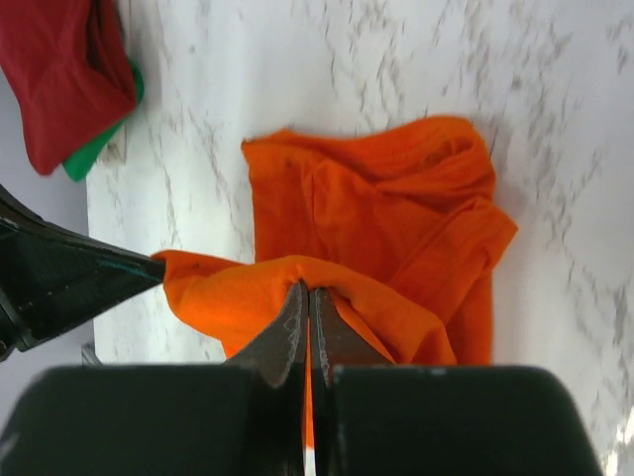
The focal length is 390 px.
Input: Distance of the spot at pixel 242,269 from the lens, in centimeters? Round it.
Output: About 19 centimeters.
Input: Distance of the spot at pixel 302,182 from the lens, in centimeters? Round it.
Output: About 28 centimeters.
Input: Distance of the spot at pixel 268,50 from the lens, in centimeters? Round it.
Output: About 30 centimeters.
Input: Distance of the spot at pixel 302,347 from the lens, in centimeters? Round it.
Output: About 9 centimeters.
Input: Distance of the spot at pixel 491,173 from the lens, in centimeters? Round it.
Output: About 20 centimeters.
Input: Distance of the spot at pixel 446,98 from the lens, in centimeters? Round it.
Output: About 21 centimeters.
